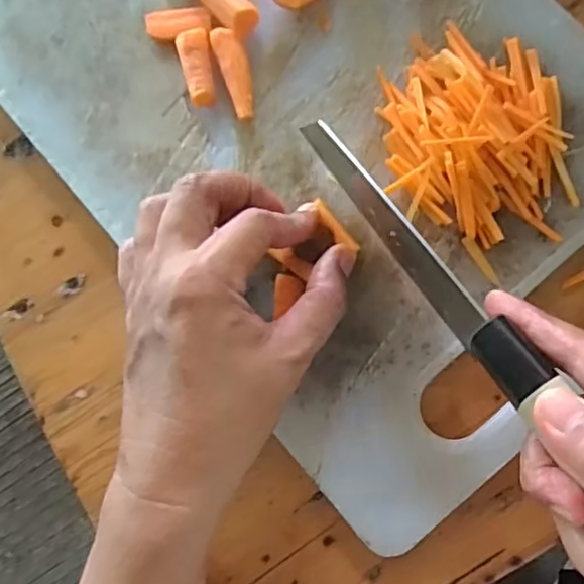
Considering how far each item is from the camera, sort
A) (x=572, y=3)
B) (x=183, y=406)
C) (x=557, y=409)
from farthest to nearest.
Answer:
(x=572, y=3)
(x=183, y=406)
(x=557, y=409)

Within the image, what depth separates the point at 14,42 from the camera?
396 mm

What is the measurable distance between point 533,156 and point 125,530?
248mm

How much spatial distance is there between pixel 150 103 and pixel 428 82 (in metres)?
0.149

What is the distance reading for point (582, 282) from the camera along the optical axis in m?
0.300

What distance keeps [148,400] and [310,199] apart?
13.2cm

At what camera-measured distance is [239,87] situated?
347mm

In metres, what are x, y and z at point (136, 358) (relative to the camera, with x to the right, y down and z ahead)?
(-0.064, 0.029, 0.283)

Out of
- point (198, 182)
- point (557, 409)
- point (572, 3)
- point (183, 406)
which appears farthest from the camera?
point (572, 3)

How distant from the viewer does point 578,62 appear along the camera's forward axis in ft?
1.028

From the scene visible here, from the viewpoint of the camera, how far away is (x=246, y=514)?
1.055 feet

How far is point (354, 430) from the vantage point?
0.998 feet

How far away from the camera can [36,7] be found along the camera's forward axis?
398 millimetres

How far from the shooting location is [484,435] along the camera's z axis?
0.289 metres

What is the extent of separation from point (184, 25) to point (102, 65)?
0.173 ft

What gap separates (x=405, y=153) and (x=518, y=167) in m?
0.056

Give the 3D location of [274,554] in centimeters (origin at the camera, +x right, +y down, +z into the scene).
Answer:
(-0.8, 13.1, 31.3)

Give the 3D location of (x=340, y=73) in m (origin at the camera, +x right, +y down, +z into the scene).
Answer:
(0.027, -0.113, 0.346)

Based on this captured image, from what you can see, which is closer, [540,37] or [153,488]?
[153,488]

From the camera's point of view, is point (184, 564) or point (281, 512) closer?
point (184, 564)

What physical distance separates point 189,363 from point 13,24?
247 millimetres

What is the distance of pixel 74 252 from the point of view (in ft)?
1.236

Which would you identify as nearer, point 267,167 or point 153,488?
point 153,488
